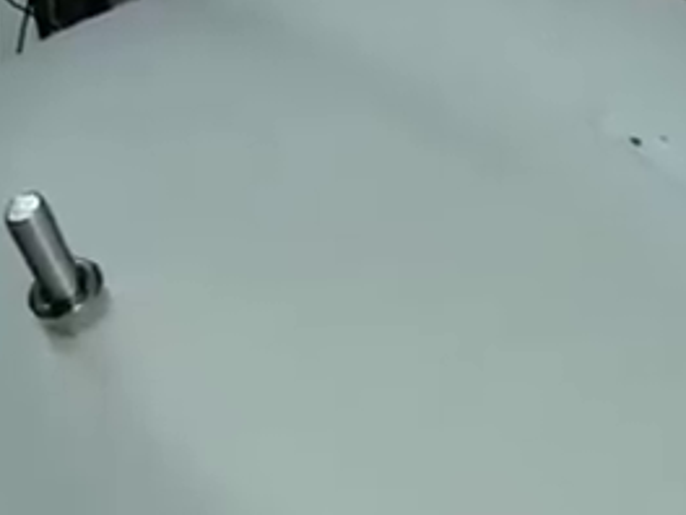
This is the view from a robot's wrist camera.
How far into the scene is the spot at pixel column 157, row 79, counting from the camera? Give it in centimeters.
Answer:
38.9
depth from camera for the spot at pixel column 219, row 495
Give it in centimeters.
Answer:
18.3
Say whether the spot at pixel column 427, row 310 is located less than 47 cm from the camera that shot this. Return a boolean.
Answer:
True
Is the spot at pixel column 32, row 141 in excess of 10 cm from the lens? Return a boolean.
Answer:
True
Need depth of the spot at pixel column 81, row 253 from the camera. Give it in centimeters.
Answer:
26.5
